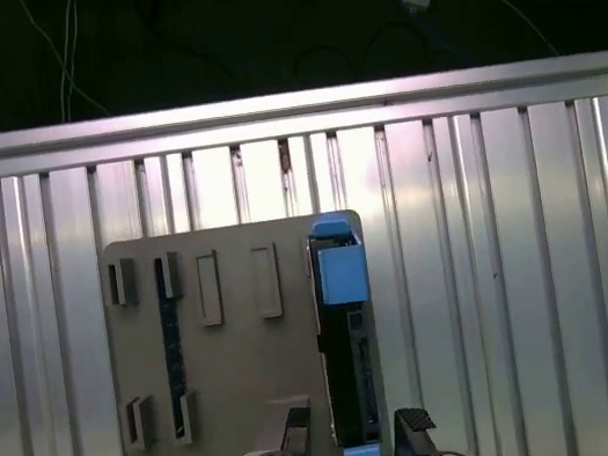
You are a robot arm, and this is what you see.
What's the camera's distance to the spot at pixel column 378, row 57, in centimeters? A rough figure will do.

Roughly 124 cm.

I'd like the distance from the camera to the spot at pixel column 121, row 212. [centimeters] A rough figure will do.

38 cm.

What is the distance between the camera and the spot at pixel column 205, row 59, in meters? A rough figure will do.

1.26 m.

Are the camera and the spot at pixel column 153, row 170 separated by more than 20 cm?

Yes.

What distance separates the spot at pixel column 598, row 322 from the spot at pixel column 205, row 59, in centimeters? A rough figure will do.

About 116 cm apart.

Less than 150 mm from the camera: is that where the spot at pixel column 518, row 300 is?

No.

